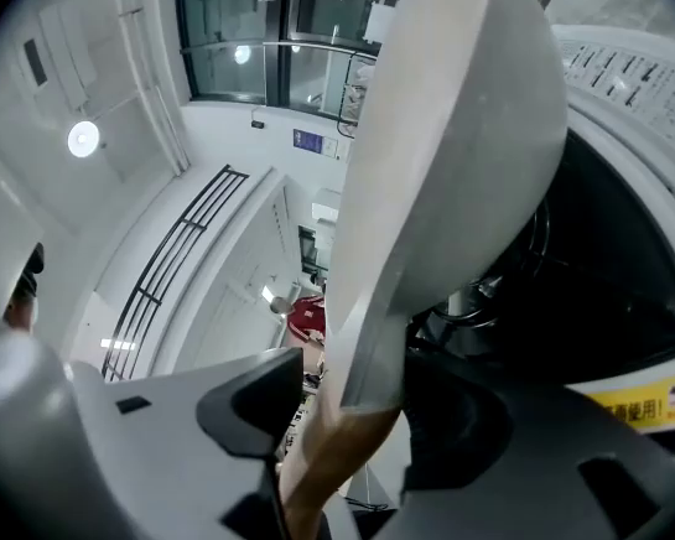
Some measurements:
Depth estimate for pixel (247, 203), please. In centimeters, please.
Roughly 270.5 cm from the viewpoint.
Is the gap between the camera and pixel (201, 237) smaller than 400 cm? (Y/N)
Y
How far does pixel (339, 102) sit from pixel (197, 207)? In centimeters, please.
That's roughly 280.4 cm.
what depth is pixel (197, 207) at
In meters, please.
Close to 2.754 m.
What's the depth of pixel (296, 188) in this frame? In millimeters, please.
3276 mm.
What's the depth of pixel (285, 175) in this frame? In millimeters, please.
I'd estimate 3039 mm.
